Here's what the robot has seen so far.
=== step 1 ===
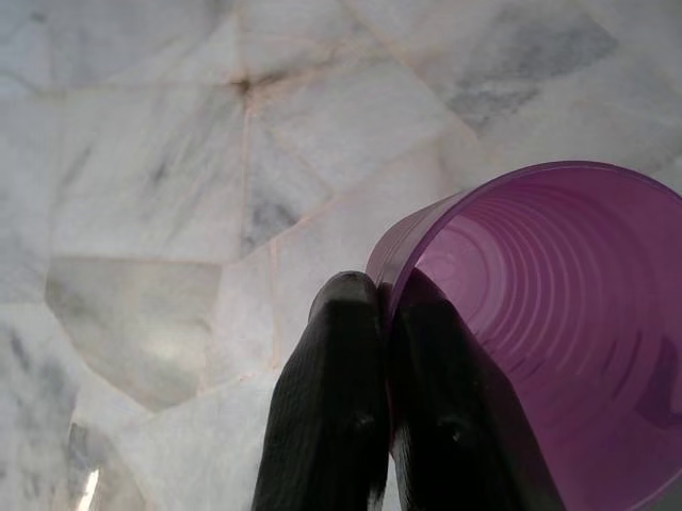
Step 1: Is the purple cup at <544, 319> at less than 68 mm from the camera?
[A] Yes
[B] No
B
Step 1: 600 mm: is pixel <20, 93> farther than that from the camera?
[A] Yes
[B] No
A
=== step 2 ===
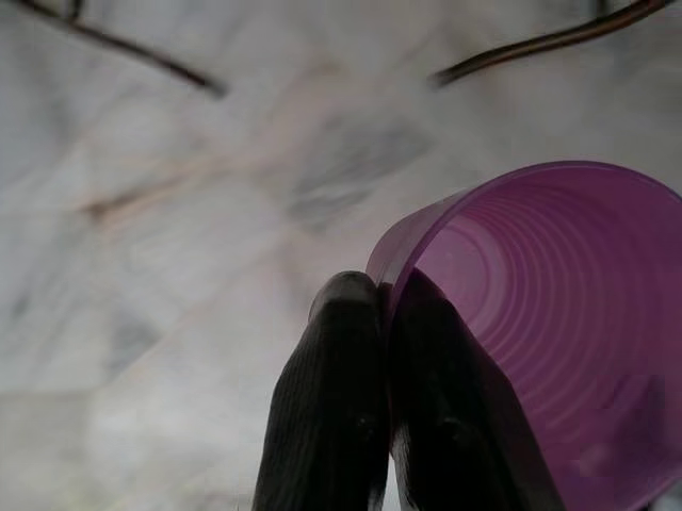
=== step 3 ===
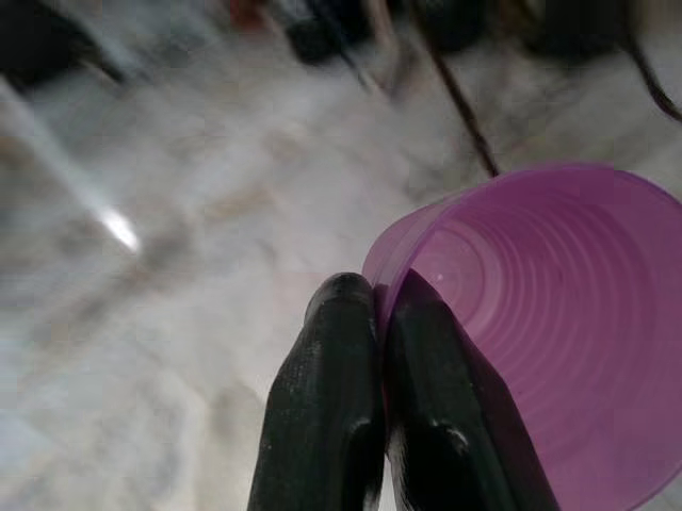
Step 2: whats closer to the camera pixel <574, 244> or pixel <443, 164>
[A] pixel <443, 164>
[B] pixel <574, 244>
B
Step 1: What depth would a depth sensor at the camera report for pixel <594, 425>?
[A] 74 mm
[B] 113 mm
B
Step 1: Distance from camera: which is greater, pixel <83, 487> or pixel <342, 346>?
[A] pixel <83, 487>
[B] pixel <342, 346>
A
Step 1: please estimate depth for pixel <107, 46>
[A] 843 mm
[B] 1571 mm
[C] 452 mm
A
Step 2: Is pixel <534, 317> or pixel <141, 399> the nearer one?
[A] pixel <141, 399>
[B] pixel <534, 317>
B
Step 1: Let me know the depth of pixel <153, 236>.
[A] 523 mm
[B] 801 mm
B
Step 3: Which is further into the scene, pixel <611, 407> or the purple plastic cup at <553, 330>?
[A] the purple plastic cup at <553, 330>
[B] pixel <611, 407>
A
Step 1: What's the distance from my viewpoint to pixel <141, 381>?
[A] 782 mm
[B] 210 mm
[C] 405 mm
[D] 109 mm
A
